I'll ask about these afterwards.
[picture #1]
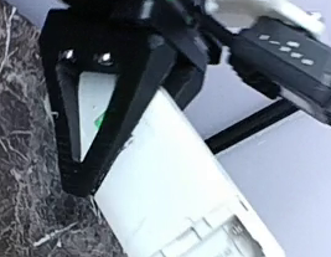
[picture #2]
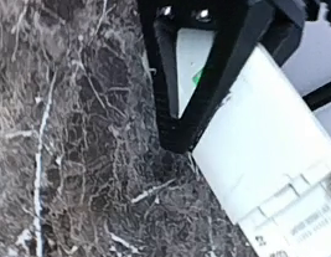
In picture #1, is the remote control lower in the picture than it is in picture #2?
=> yes
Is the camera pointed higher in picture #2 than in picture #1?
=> no
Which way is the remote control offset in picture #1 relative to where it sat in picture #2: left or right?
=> left
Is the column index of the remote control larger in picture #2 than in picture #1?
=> yes
